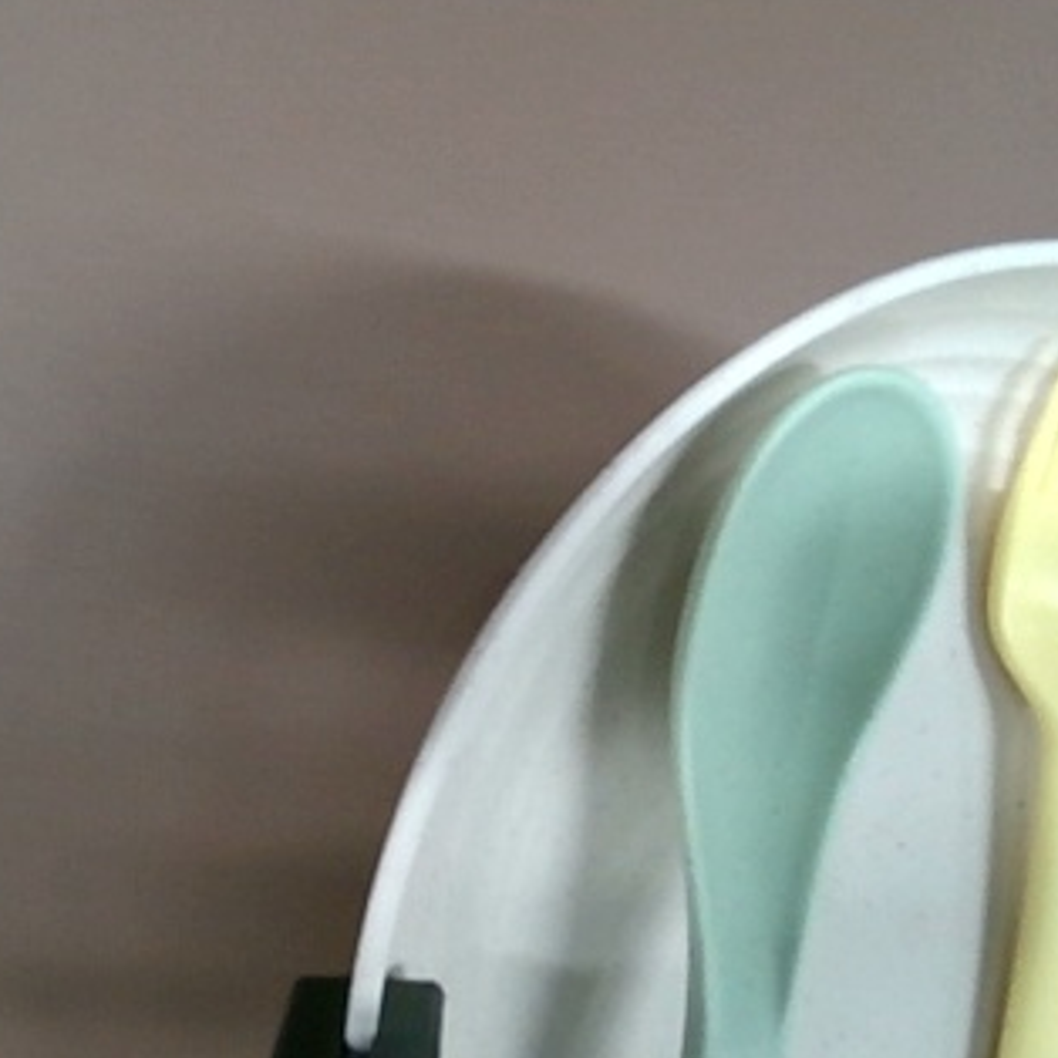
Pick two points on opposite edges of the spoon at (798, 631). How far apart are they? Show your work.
Physical span ≈ 9.2 cm
Endpoints: (687, 1008), (877, 369)
Span in pixels = √((877 - 687)² + (1008 - 369)²) = 667 px
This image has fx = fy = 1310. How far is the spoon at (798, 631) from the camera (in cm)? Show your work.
Distance from the camera = focal length · physical span / span in pixels = 1310 · 9.2 / 667 = 18.1 cm
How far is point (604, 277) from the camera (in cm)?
26.4
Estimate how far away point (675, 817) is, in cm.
19.1
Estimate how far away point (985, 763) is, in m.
0.21
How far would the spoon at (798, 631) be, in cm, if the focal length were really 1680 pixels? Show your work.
Distance from the camera = focal length · physical span / span in pixels = 1680 · 9.2 / 667 = 23.2 cm
